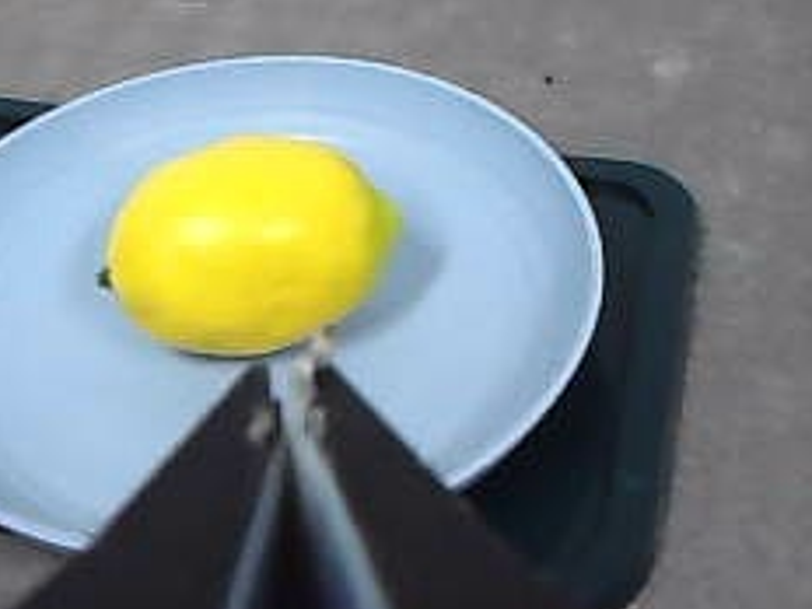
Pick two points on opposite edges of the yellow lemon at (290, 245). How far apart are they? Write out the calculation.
Real size ≈ 7.7 cm
Opposite edges: (106, 245), (390, 245)
Apparent size = 390 − 106 = 284 px
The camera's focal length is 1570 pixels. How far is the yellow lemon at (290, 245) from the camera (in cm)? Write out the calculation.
Depth = focal length × real size ÷ apparent size = 1570 × 7.7 ÷ 284 = 42.6 cm
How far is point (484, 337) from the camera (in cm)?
43.8
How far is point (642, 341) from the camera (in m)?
0.43
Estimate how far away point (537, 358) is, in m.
0.42
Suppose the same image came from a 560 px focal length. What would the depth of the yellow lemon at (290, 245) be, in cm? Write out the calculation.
Depth = focal length × real size ÷ apparent size = 560 × 7.7 ÷ 284 = 15.2 cm
